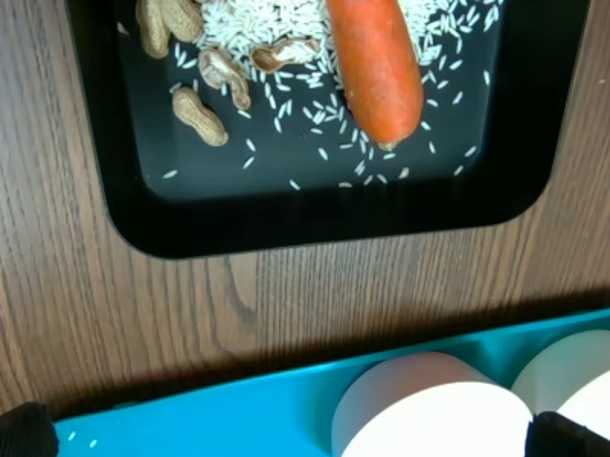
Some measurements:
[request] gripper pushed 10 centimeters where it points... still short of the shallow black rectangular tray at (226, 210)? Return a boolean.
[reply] true
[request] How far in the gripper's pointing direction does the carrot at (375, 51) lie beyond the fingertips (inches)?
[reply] About 5.2 inches along the axis.
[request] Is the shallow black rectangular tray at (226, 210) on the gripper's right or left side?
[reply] That's left.
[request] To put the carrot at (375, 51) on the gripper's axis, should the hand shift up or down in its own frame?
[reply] Go up.
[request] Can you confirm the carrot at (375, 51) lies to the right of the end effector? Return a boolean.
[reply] true
